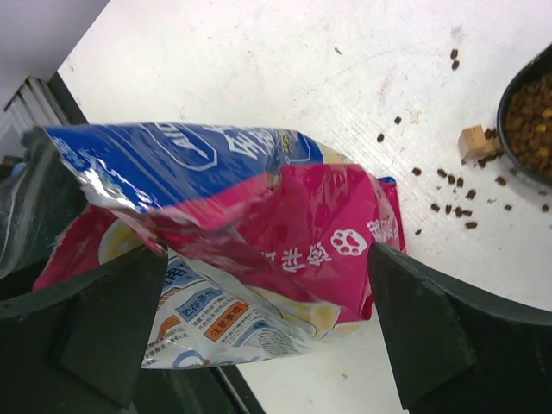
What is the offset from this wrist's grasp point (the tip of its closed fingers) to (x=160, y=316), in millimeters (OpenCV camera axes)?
(-56, 39, 27)

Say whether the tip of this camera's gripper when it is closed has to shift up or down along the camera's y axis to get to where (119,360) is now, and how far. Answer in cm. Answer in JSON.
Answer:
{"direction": "down", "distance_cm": 2.8}

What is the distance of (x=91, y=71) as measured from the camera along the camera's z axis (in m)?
0.578

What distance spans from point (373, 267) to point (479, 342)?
2.78 inches

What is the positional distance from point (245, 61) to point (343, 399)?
1.411 ft

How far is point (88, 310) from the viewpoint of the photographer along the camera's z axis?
0.084 meters

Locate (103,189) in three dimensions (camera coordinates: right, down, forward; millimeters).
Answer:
(-48, -5, 95)

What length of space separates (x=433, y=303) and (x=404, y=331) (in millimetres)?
23

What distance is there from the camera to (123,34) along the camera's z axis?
1.829 ft

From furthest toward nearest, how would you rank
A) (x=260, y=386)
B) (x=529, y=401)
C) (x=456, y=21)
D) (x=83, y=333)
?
(x=260, y=386) → (x=456, y=21) → (x=83, y=333) → (x=529, y=401)

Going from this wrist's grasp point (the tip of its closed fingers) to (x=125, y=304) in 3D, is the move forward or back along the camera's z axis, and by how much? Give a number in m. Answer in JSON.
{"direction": "back", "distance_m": 0.044}

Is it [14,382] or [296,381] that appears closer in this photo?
[14,382]

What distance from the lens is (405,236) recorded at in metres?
0.355

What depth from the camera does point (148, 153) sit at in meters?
0.107

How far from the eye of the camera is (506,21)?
34.0 cm

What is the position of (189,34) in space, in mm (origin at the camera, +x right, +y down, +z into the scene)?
(-126, -255, 502)

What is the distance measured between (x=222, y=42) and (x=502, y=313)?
0.494 m

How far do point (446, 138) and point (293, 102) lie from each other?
0.594ft

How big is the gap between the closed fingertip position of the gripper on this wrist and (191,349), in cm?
9.5

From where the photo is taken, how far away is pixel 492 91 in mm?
339

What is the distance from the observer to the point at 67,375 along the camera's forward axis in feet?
0.248

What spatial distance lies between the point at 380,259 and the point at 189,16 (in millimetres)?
512

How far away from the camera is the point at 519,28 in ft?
1.100

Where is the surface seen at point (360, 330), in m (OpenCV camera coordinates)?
(0.092, 0.134, 0.362)

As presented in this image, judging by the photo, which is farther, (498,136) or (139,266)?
(498,136)

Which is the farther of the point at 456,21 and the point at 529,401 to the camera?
the point at 456,21

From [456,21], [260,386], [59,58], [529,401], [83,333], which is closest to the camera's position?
[529,401]
